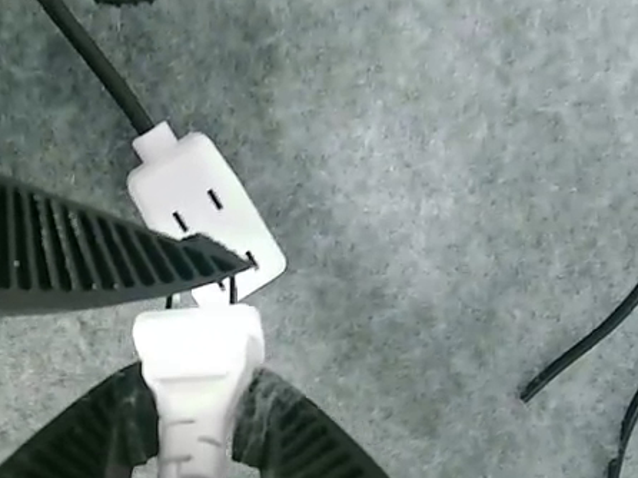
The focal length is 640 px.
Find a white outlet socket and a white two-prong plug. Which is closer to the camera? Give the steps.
White outlet socket: pixel (199, 203), depth ~ 19.0 cm
White two-prong plug: pixel (195, 361), depth ~ 11.1 cm
Comparison: 11.1 < 19.0
Closer: white two-prong plug
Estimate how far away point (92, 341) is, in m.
0.217
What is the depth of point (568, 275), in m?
0.236
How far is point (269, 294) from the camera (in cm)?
22.1
